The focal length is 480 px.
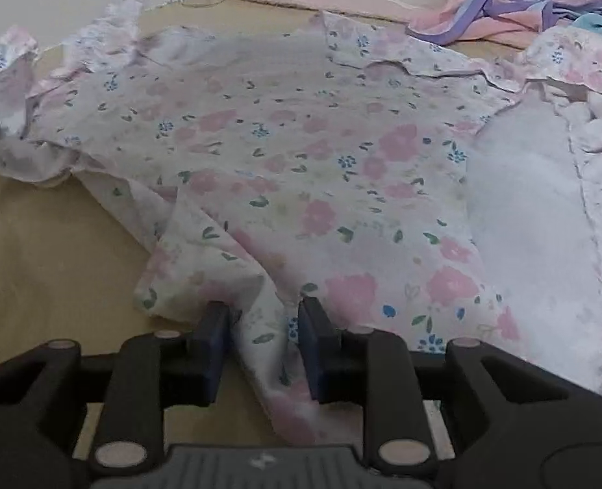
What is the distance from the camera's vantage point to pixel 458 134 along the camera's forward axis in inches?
10.70

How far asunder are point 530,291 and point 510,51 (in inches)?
13.25

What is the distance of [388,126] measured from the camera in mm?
275

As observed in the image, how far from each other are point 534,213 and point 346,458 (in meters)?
0.197

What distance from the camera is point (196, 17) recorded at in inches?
19.86

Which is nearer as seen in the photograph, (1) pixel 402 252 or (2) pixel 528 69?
(1) pixel 402 252

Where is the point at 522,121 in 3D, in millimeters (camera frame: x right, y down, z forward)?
(145, -77, 284)

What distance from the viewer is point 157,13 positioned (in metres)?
0.524

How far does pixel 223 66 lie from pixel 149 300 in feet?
0.765

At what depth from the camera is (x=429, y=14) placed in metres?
0.445

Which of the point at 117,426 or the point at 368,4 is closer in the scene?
the point at 117,426

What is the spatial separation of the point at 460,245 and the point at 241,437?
4.41 inches

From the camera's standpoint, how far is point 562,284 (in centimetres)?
18.3

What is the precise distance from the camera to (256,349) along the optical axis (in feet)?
0.449

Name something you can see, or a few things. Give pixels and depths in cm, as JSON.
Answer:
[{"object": "tan tabletop", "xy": [21, 250], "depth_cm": 20.8}]

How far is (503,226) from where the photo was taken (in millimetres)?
212

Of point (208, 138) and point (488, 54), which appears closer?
point (208, 138)

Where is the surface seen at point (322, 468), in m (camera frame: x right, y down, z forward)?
(0.003, 0.029, 0.058)
